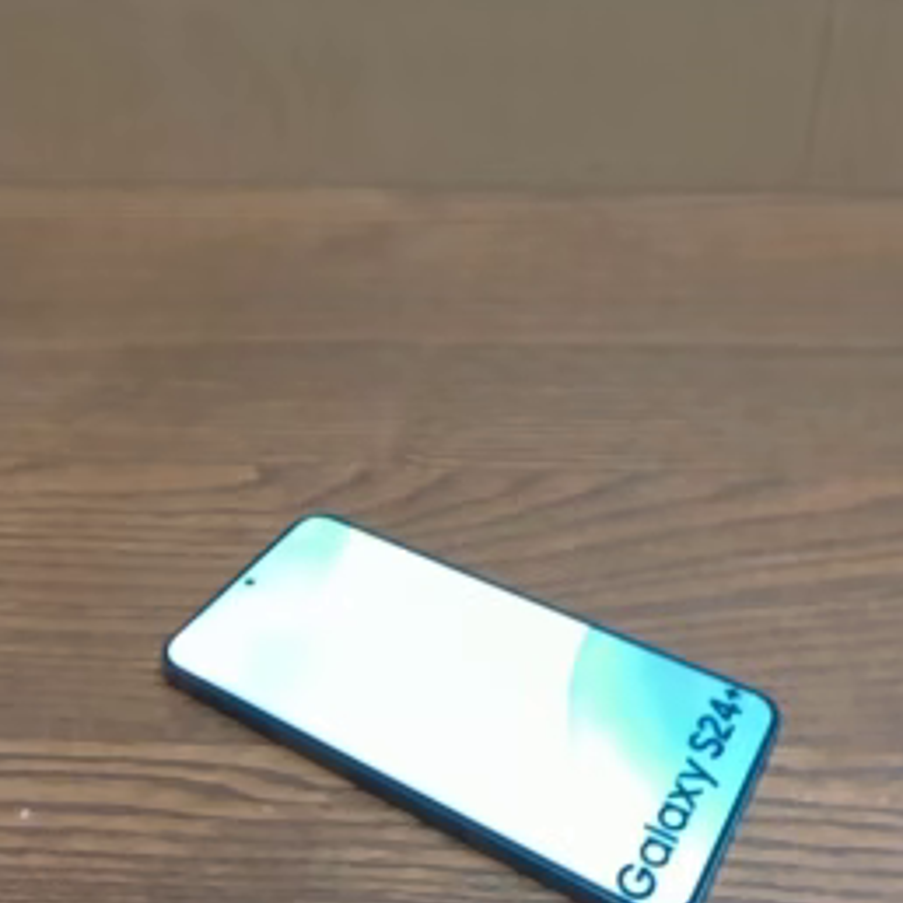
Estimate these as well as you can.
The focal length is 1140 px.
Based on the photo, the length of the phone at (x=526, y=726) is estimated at 15.7cm.
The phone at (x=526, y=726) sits 29.6cm from the camera.
